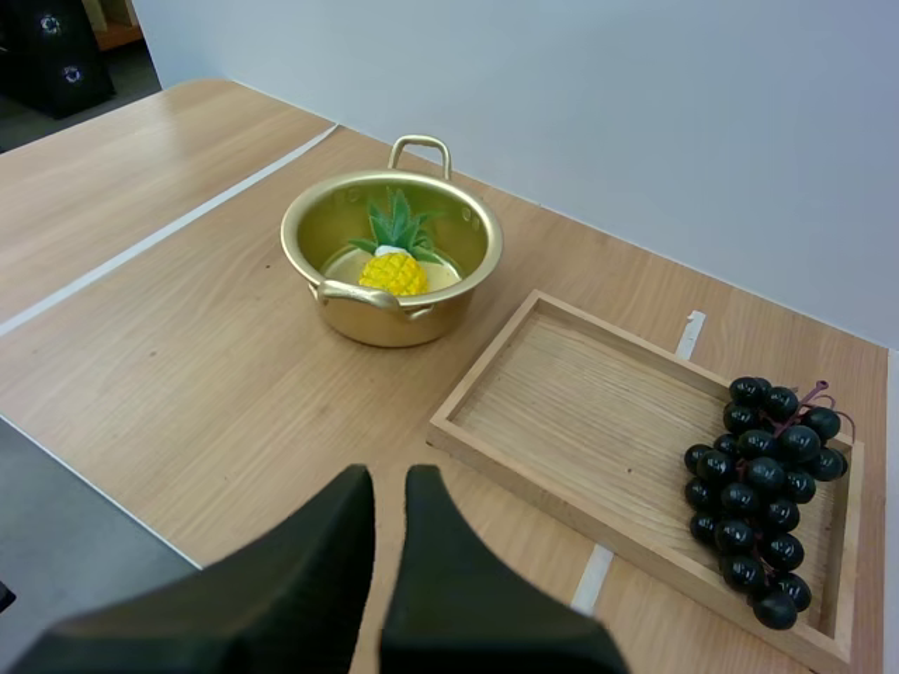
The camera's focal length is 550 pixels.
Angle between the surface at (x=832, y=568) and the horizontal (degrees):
84
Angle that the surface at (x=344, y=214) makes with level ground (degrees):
74
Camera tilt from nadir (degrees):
42
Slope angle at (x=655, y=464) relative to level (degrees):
1
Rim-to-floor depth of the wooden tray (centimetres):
1.6
